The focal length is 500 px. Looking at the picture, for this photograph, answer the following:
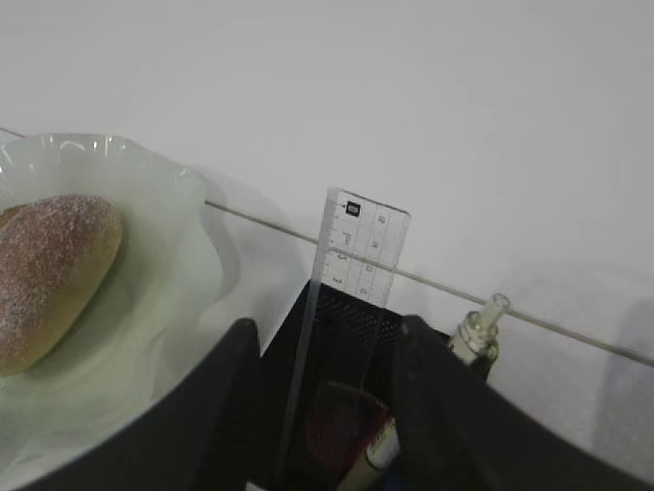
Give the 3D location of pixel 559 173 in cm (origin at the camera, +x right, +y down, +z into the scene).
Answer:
(16.1, -3.7, 35.3)

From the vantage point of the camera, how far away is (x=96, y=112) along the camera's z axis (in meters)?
0.43

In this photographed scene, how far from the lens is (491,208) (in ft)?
1.11

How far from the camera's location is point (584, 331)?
28.6 cm

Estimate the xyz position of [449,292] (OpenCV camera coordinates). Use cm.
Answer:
(7.3, 4.0, 30.6)

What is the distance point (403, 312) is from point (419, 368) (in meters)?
0.21

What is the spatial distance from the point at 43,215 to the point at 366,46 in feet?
0.99

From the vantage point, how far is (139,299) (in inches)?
12.30

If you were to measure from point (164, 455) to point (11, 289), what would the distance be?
0.23 meters

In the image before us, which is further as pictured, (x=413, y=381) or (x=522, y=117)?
(x=522, y=117)

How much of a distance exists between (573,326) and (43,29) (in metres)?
0.54

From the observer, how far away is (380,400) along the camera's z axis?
0.26 m

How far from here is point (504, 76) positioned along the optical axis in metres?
0.42

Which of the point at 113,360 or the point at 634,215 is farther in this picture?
the point at 634,215

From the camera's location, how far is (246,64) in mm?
449

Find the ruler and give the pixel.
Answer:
(354, 277)

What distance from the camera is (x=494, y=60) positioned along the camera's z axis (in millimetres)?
431

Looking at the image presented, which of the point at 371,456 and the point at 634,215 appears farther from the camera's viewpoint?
the point at 634,215
